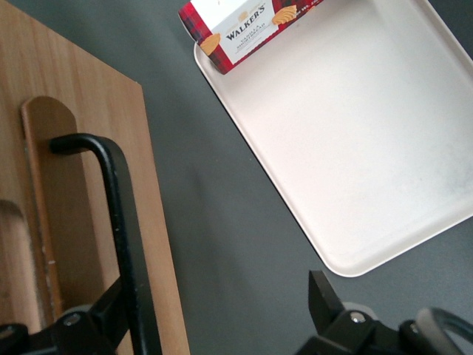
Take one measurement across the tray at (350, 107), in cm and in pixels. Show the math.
True size ≈ 31.9 cm
Opposite edges: (304, 16), (441, 231)
Size in pixels = √((441 − 304)² + (231 − 16)²) = 255 px
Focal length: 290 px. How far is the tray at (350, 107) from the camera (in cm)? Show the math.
Depth = focal length × true size ÷ size in pixels = 290 × 31.9 ÷ 255 = 36.3 cm
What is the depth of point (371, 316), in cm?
9.8
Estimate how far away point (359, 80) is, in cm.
35.6
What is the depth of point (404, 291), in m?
0.35
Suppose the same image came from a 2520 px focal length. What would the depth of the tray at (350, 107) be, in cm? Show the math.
Depth = focal length × true size ÷ size in pixels = 2520 × 31.9 ÷ 255 = 315.2 cm
